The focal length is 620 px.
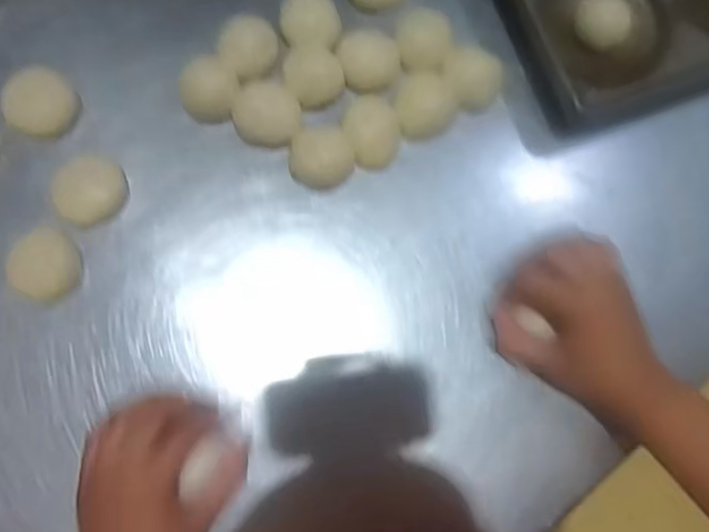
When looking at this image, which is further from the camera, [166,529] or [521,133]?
[521,133]

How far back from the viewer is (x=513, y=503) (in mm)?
455

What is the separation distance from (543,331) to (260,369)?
20.4 cm

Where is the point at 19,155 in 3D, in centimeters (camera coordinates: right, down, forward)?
(-24.2, -8.0, 45.2)

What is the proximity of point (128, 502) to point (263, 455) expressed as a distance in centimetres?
9.4

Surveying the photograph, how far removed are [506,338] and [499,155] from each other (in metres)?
0.145

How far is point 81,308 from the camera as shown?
0.441 metres

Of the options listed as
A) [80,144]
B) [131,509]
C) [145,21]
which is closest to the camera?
[131,509]

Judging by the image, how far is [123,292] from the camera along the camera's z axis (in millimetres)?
445

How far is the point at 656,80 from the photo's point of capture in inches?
19.72

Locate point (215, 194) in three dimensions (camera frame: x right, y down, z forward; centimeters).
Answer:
(-10.5, -5.4, 47.2)

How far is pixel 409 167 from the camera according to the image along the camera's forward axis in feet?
1.586

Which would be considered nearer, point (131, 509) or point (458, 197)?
point (131, 509)

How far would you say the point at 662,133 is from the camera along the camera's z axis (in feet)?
1.665

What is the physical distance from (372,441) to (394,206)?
0.175 meters

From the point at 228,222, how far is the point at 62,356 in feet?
0.490

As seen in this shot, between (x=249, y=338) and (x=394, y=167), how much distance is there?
170 mm

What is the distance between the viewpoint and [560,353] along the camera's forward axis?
43.7 centimetres

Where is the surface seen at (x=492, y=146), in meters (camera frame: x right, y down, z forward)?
(0.109, -0.094, 0.493)

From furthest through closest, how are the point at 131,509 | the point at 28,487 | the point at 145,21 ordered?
the point at 145,21, the point at 28,487, the point at 131,509

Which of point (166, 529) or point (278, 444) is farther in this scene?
point (278, 444)

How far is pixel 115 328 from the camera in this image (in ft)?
1.442

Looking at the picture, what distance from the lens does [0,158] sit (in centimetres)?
45.1
